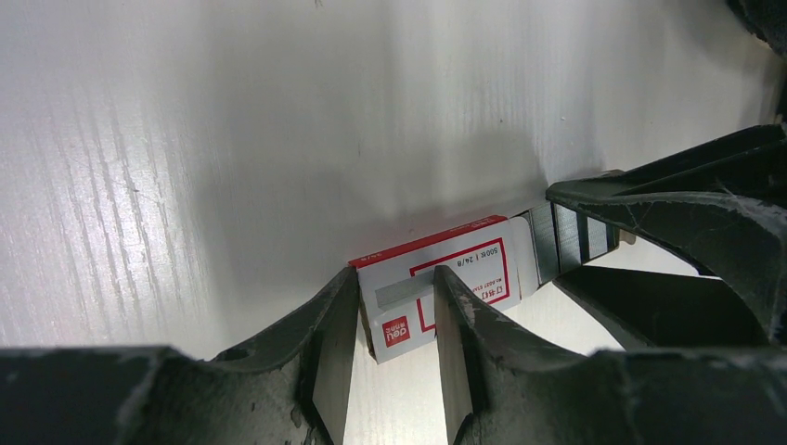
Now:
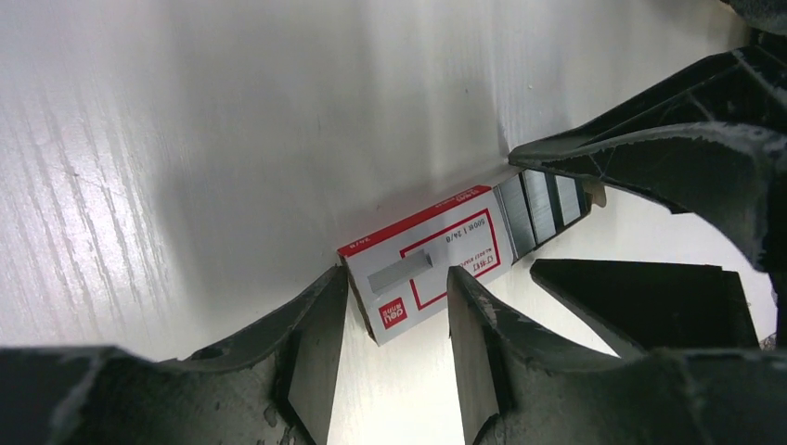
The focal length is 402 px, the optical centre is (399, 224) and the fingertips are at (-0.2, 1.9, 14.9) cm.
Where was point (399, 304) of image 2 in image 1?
[403, 323]
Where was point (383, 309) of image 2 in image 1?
[387, 325]
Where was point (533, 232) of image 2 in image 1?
[558, 260]
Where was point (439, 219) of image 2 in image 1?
[451, 242]
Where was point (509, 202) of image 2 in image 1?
[538, 228]
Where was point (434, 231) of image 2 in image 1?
[446, 254]
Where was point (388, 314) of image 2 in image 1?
[391, 332]
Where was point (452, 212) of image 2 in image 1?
[465, 238]
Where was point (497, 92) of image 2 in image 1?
[531, 121]
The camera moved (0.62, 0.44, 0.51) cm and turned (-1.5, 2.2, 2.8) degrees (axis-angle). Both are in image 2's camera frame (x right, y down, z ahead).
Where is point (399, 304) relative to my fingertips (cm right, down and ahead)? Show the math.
Same point in image 1: (403, 323)
Lens distortion: small
With the camera's turn undone = (403, 323) rotated by (1.5, -2.2, -2.8) degrees = (392, 312)
Shift in y = 312 - 304 = 8 px, too small to triangulate
Estimated depth ≈ 15.2 cm
Right of the camera = (x - centre x) × depth / focal length = (399 - 399) × 15.2 / 402 = 0.0 cm
Down from the camera = (y - centre y) × depth / focal length = (304 - 224) × 15.2 / 402 = 3.0 cm
Offset = (right, down, depth) - fingertips = (0.0, 3.0, 15.2) - (-0.2, 1.9, 14.9) = (0.2, 1.1, 0.3) cm
Is that point where the fingertips would close? yes
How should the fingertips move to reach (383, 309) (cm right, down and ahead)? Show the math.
Same point in image 1: (387, 325)
Lens distortion: small
With the camera's turn undone = (387, 325) rotated by (1.5, -2.2, -2.8) degrees = (376, 315)
Shift in x = 376 - 383 = -7 px, too small to triangulate
Estimated depth ≈ 15.0 cm
Right of the camera = (x - centre x) × depth / focal length = (383 - 399) × 15.0 / 402 = -0.6 cm
Down from the camera = (y - centre y) × depth / focal length = (309 - 224) × 15.0 / 402 = 3.2 cm
Offset = (right, down, depth) - fingertips = (-0.6, 3.2, 15.0) - (-0.2, 1.9, 14.9) = (-0.4, 1.3, 0.1) cm
Is that point where the fingertips would close? yes
